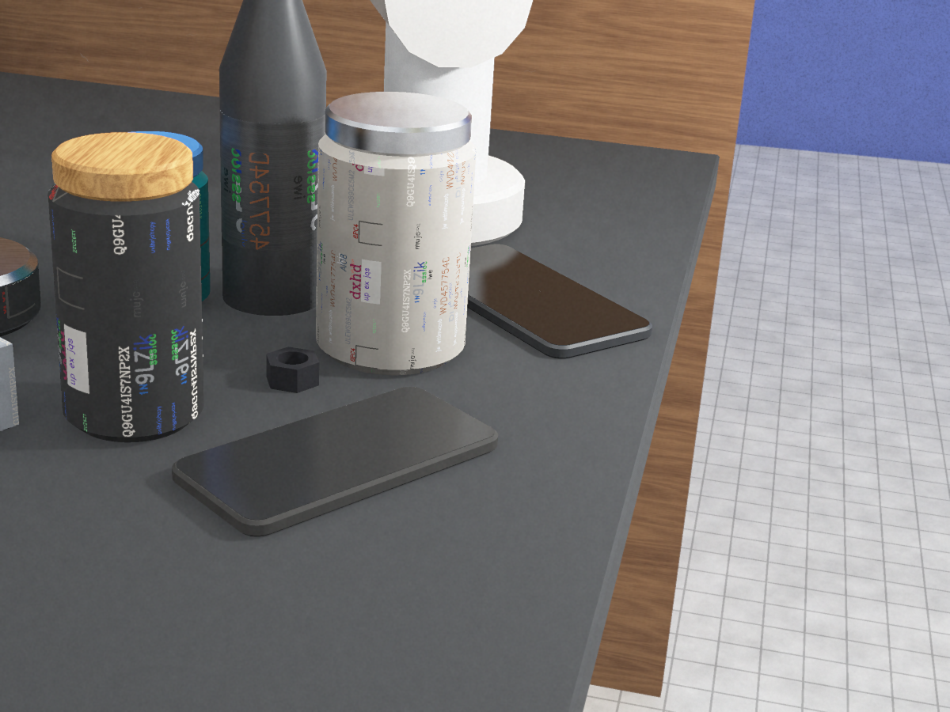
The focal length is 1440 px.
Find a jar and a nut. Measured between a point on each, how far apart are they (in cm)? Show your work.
Jar: at (394, 231), depth ≈ 73.6 cm
Nut: at (292, 369), depth ≈ 74.4 cm
Offset in the image plane ≈ 8.9 cm
Depth offset = 74.4 - 73.6 = 0.8 cm
Total distance = sqrt(offset in the image plane^2 + depth offset^2) = sqrt(8.9^2 + 0.8^2) = 8.9 cm
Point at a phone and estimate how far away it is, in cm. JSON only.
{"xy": [332, 460], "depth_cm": 66.9}
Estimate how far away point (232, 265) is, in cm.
83.7
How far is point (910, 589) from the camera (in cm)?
172.5
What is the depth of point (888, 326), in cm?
249.0
